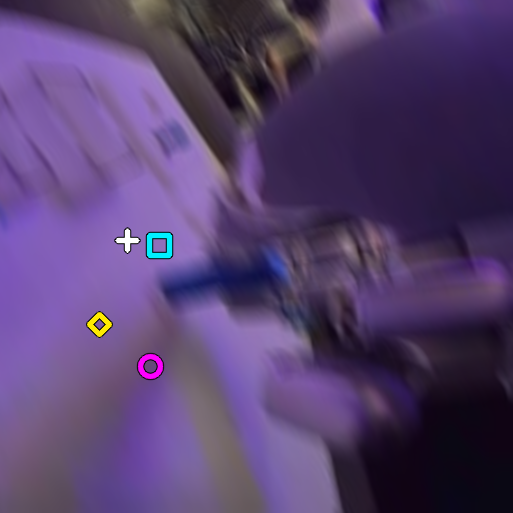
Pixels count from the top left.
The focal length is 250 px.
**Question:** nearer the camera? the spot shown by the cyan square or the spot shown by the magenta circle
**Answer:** Pretty sure it's the spot shown by the magenta circle.

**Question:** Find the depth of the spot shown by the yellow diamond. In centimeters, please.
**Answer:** It's about 10.9 cm away.

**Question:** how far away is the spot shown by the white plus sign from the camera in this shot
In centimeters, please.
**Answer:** The depth is 14.5 cm.

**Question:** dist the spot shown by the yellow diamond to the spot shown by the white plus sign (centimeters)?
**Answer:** Just about 5.4 cm.

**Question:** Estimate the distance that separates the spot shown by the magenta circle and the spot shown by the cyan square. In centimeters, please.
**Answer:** My estimate is 7.9 cm.

